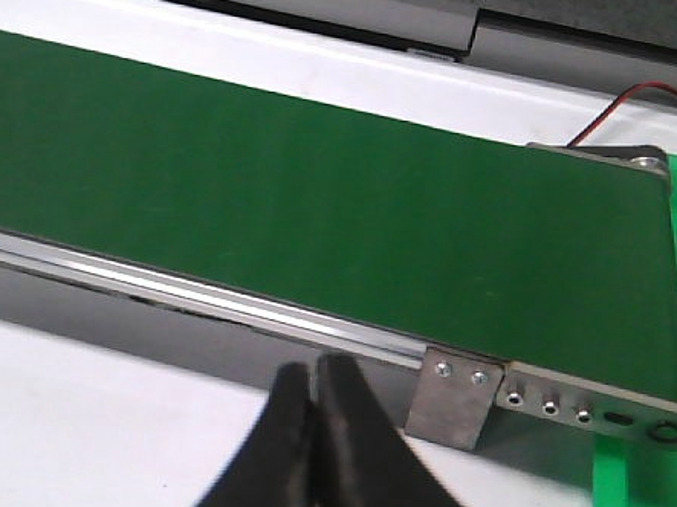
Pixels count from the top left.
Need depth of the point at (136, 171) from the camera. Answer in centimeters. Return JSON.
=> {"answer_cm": 36.9}
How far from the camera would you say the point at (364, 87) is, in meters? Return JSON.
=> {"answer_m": 0.553}
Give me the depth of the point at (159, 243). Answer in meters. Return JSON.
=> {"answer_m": 0.340}
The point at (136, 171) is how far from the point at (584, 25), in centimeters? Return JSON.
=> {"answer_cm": 33.9}
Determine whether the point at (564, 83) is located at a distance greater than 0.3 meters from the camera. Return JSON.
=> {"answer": true}
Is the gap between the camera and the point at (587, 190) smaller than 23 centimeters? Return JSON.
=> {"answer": false}
